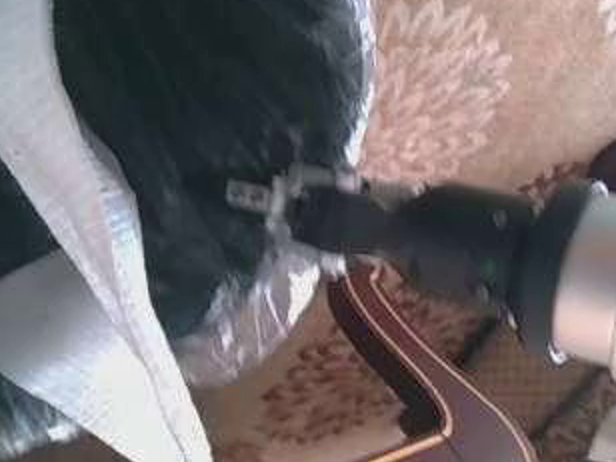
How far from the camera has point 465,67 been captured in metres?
0.951

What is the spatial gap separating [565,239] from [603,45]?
0.883 meters

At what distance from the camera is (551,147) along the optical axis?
1206 millimetres

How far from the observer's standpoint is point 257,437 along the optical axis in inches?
59.09

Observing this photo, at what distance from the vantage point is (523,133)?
1.132 m

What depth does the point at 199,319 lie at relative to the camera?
1.191 feet

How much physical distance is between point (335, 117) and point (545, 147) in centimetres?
94.4

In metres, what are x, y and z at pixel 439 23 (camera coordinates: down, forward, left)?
(-0.226, 0.869, -0.144)

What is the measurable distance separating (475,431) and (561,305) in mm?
749

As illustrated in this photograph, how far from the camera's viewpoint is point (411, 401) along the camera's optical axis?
1008 mm

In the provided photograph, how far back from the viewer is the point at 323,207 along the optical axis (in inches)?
12.35

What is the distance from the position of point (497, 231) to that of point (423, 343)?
2.610ft

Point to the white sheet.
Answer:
(91, 353)

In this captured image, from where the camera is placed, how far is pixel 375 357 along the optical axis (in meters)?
1.053

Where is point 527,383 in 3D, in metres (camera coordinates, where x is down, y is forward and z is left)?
(0.300, 1.502, -0.432)
